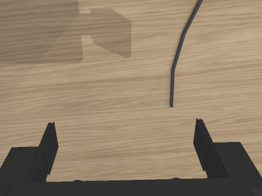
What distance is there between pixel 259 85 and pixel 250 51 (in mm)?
34

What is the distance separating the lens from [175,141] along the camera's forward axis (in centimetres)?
27.5

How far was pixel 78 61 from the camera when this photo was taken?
23.0 cm

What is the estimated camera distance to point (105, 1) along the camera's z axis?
20.5 centimetres

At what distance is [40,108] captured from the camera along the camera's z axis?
25.5 cm

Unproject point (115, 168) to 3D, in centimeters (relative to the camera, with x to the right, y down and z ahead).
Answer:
(-1.7, 7.6, 29.5)

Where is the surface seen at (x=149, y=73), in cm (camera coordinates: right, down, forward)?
(1.6, -2.1, 23.6)

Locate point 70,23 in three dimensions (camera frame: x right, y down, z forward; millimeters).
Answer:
(-47, -58, 214)

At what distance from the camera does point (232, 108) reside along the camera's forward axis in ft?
0.838

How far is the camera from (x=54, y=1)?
20.5 cm

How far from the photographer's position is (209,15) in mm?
211

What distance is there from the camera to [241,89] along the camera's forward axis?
24.5 centimetres

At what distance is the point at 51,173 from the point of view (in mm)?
298

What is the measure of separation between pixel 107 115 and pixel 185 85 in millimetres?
77
